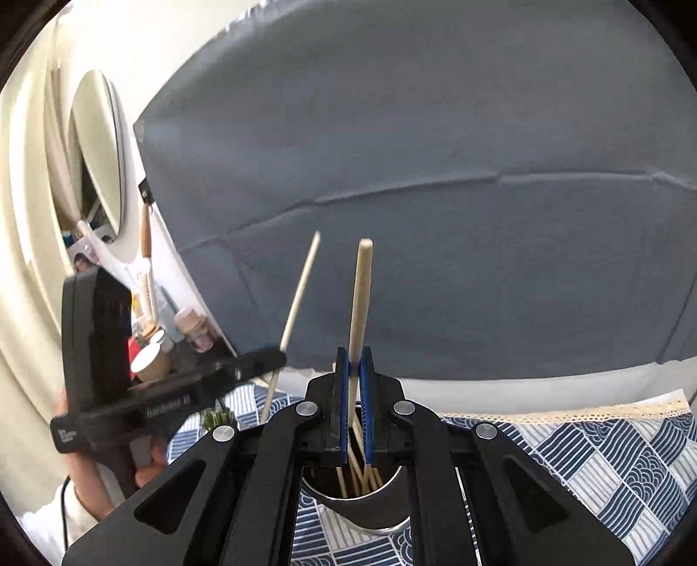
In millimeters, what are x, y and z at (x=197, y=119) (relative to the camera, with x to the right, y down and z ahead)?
(-224, -254, 295)

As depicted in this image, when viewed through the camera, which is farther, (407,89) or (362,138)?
(362,138)

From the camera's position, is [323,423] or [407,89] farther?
[407,89]

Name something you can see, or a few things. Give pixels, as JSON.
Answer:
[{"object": "chopstick", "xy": [363, 296]}]

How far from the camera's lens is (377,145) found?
0.808ft

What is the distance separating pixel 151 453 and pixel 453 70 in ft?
1.287

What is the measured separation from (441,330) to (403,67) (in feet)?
1.058

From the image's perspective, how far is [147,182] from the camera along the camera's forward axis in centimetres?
41.7

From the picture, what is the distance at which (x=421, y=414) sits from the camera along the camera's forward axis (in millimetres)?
76

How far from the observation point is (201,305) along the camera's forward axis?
1.859 feet

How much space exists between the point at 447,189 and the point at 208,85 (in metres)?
0.352

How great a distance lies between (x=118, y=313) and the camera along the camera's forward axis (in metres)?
0.139

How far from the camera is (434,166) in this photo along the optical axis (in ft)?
0.779

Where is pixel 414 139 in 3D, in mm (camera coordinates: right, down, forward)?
(66, -148, 229)

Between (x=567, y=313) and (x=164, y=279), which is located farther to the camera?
(x=164, y=279)

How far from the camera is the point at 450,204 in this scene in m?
0.253

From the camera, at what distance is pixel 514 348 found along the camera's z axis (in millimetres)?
317

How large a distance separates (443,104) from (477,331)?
276mm
